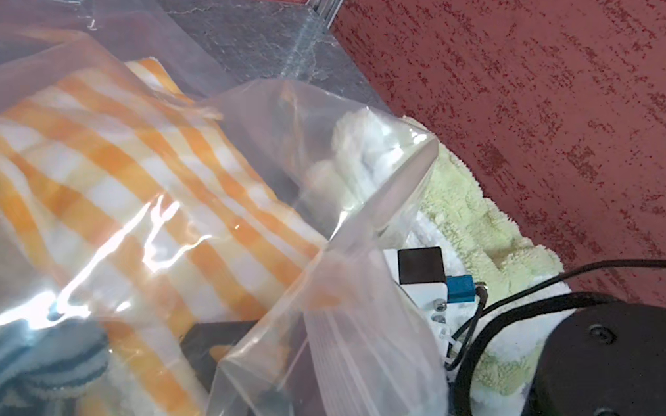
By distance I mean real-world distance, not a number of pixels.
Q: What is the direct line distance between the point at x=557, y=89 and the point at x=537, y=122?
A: The distance is about 0.038 metres.
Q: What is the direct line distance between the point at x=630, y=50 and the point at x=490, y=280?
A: The distance is about 0.314 metres.
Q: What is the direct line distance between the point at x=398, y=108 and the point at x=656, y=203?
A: The distance is about 0.338 metres.
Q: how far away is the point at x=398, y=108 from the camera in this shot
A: Close to 0.691 metres.
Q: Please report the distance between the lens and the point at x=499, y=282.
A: The camera is 0.349 metres from the point at x=499, y=282.
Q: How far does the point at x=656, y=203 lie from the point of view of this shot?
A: It's 0.504 metres away.
